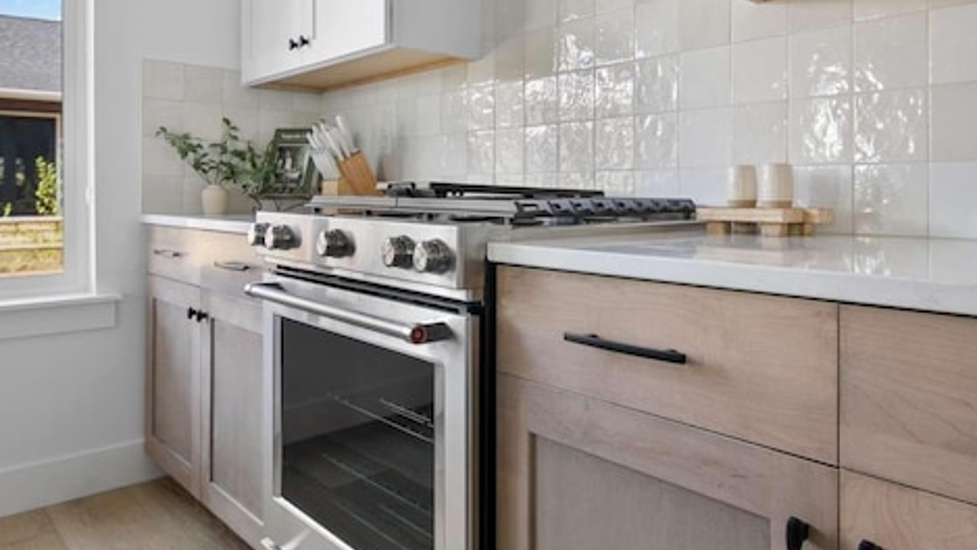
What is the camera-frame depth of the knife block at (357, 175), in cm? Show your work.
Opposite edges: (352, 151), (373, 194)
Actual span parallel to the image plane ≈ 16.5 cm
Apparent span = √((373 - 352)² + (194 - 151)²) = 48 px
Focal length ≈ 690 px
Depth = focal length × actual span / apparent span = 690 × 16.5 / 48 = 237.2 cm
